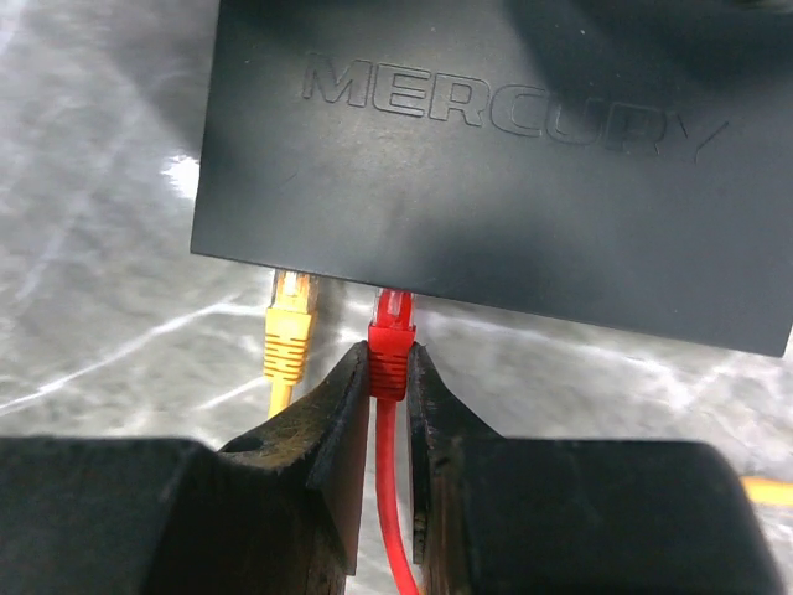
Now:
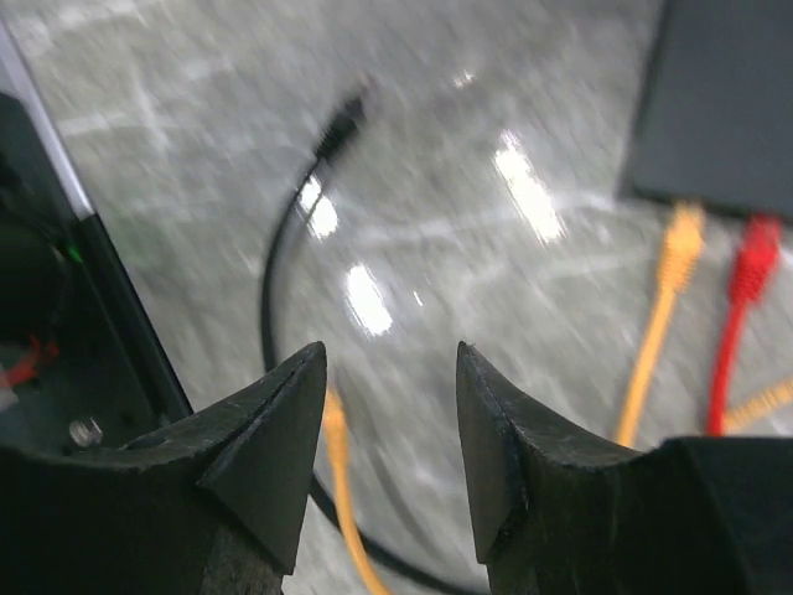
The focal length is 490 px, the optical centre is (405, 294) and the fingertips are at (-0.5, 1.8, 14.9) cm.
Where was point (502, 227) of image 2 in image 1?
[129, 363]
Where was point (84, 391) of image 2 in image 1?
out of view
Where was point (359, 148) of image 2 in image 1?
out of view
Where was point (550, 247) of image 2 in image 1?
[192, 372]
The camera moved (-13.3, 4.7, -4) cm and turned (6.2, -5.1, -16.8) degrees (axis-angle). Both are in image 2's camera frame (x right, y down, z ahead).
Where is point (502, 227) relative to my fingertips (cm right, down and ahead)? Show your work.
Same point in image 1: (129, 363)
Lens distortion: small
With the camera's turn undone = (129, 363) rotated by (-6.2, 5.1, 16.8) degrees = (165, 338)
Shift in x = 165 - 502 = -337 px
Pixels from centre = 165 - 405 = -240 px
Depth = (focal length · move right - pixels from centre · move ahead) / shift = (490 · (-13.3) - (-240) · (-4)) / (-337) = (-6517 - 960) / (-337) = -7477 / (-337) = 22.2 cm
Right of the camera = (x - centre x) · depth / focal length = (502 - 405) · 22.2 / 490 = 4.4 cm
Down from the camera = (y - centre y) · depth / focal length = (227 - 294) · 22.2 / 490 = -3.0 cm
From the fingertips = (right, down, depth) - fingertips = (4.4, -3.0, 22.2) - (-0.5, 1.8, 14.9) = (4.9, -4.8, 7.3) cm
If I closed now, would that point be between the fingertips? no
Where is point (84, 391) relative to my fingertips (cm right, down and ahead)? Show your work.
Same point in image 1: out of view, so can't triangulate
Depth by eye ≈ 24.7 cm
Right of the camera ≈ -16.4 cm
Down from the camera ≈ 4.9 cm
From the fingertips = (right, down, depth) - fingertips = (-16.4, 4.9, 24.7) - (-0.5, 1.8, 14.9) = (-15.9, 3.1, 9.8) cm
If I closed now, would that point be between the fingertips? no
